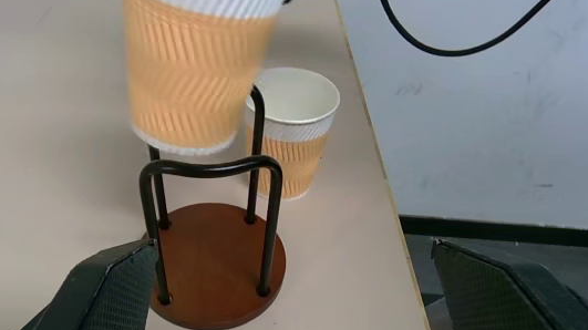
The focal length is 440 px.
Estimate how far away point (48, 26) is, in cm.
52.2
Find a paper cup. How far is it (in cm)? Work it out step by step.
Pixel: (302, 102)
Opposite edges: (296, 68), (306, 191)
Size in the image = sqrt((306 - 296)^2 + (191 - 68)^2) = 123 px
Physical size: about 9.6 cm
Distance = focal length * physical size / size in the image = 440 * 9.6 / 123 = 34.3 cm
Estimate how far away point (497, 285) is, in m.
0.077
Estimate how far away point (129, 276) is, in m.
0.085
